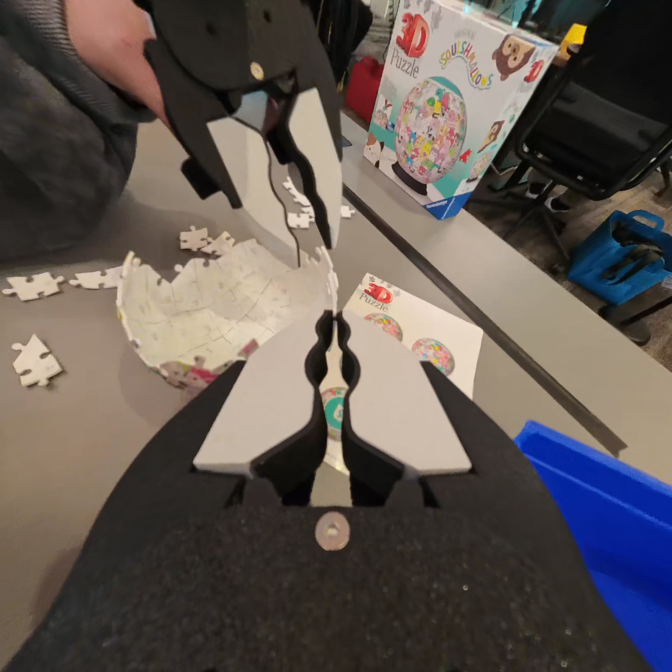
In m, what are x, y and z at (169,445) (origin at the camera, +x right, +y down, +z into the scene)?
(-0.040, 0.026, 0.067)

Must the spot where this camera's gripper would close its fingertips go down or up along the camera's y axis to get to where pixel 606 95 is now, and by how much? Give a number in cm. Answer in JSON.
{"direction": "up", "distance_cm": 92.2}

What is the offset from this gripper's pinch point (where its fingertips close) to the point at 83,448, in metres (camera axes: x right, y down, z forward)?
(-0.168, 0.085, 0.046)

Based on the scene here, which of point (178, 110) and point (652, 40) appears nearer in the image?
point (178, 110)

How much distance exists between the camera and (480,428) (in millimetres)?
72

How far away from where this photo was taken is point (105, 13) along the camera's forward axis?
0.480 feet

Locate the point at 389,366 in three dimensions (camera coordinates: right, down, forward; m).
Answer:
(0.018, 0.010, 0.092)

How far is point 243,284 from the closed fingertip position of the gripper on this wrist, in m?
0.131

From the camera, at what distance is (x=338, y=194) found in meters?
0.193

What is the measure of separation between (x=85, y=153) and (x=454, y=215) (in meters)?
0.445

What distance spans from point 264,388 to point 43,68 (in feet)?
0.827

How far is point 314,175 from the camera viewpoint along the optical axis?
18.1cm

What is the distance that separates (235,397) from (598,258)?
6.474ft

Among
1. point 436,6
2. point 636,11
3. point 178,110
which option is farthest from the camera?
point 636,11

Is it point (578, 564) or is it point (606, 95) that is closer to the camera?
point (578, 564)

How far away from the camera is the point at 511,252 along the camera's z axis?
42.0cm

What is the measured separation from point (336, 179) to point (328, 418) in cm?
17.8

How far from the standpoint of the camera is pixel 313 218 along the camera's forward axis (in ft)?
1.207

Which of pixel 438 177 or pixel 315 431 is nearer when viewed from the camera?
pixel 315 431

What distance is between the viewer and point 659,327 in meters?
1.506

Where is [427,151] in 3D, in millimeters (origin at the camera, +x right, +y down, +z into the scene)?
(130, -260, 398)

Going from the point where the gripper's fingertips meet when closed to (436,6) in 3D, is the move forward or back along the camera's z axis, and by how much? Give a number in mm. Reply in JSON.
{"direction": "forward", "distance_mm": 175}

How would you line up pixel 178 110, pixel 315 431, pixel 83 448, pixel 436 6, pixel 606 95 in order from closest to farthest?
pixel 315 431, pixel 178 110, pixel 83 448, pixel 436 6, pixel 606 95

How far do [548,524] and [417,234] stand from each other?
15.58 inches

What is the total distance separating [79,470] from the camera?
182 millimetres

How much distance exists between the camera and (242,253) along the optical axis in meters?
0.232

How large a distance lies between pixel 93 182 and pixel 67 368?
5.85 inches
